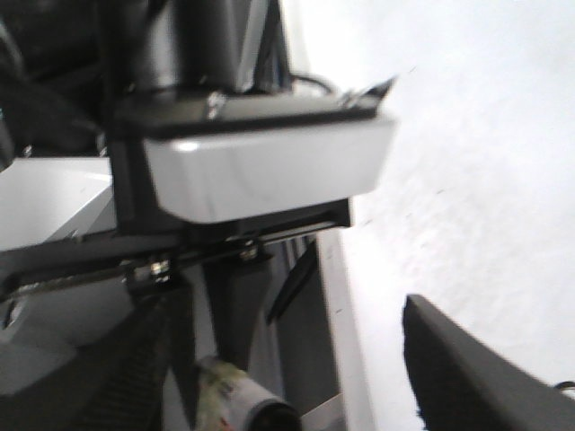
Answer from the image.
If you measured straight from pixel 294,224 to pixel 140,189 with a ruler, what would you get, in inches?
3.0
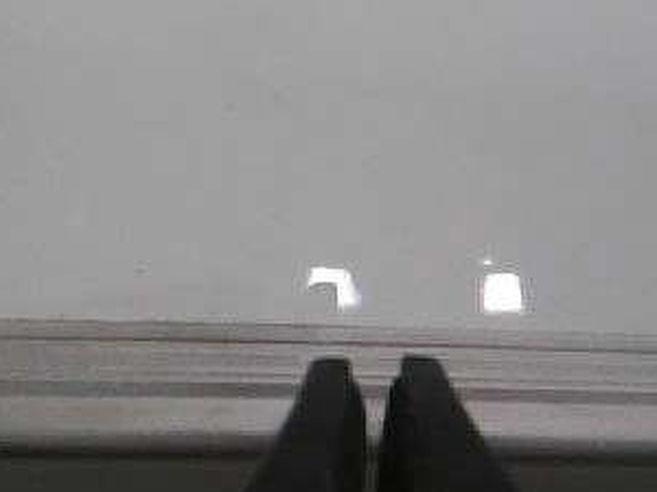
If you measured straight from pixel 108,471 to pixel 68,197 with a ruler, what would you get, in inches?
1.7
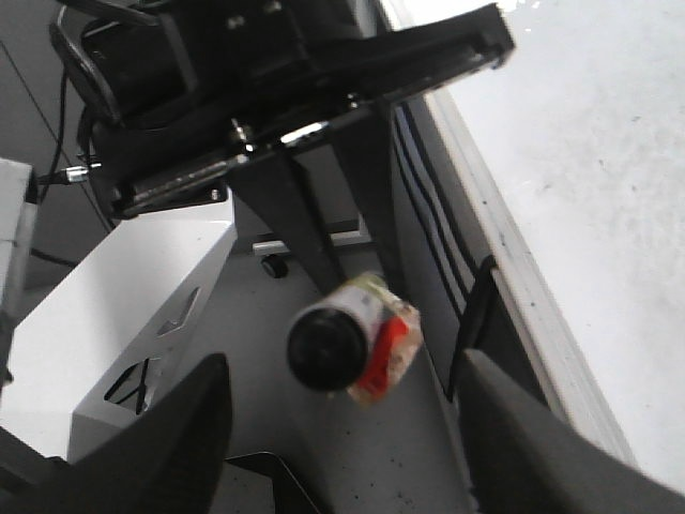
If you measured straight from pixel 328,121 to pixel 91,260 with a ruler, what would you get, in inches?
14.8
